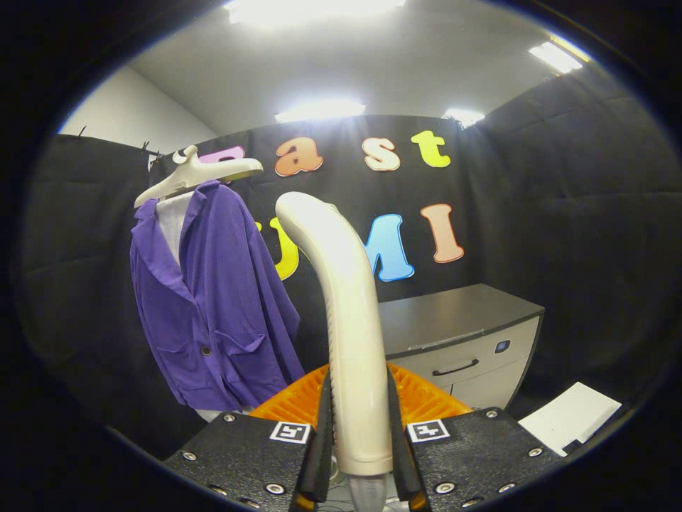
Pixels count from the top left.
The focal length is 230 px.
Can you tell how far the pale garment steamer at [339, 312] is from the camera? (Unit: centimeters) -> It's 12.5 cm away.
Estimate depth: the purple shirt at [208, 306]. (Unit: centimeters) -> 38.9 cm, roughly.
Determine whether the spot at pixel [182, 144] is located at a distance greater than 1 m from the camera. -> Yes.
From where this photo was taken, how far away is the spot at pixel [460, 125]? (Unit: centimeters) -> The spot at pixel [460, 125] sits about 109.6 cm away.
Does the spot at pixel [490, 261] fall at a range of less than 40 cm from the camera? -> No.
